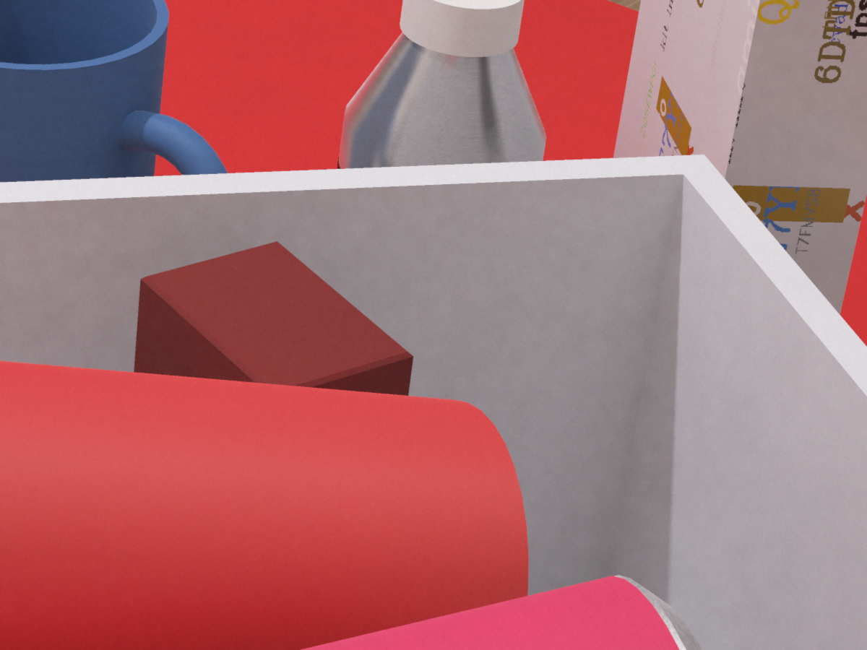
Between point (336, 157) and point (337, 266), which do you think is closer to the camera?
point (337, 266)

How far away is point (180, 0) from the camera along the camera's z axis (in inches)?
41.02

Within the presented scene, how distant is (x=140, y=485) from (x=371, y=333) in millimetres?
112

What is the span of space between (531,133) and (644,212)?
0.072m

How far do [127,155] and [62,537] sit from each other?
0.263 metres

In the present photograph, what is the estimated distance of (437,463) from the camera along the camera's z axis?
543 millimetres

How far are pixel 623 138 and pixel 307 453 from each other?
1.044ft

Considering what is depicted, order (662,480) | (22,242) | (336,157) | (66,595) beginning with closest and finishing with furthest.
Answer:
(66,595) < (22,242) < (662,480) < (336,157)

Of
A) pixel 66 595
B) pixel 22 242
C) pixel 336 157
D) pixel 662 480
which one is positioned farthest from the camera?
pixel 336 157

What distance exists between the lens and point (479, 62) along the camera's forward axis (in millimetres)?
755

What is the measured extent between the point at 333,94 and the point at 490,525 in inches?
18.41

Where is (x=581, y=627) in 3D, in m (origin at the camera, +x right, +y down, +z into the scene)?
(0.023, 0.046, 0.467)

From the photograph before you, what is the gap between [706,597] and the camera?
2.305ft

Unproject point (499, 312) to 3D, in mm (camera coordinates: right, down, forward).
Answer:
(15, -3, 705)

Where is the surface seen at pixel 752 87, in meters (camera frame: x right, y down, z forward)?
(0.077, -0.057, 0.734)

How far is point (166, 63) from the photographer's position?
99.7 centimetres

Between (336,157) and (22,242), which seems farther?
(336,157)

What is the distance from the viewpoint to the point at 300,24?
3.404ft

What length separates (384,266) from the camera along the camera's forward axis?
2.257 feet

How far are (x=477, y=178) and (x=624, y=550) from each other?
0.113 metres

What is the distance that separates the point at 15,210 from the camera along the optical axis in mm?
650

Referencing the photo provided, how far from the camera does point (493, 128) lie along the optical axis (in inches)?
29.84

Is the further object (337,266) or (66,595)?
(337,266)
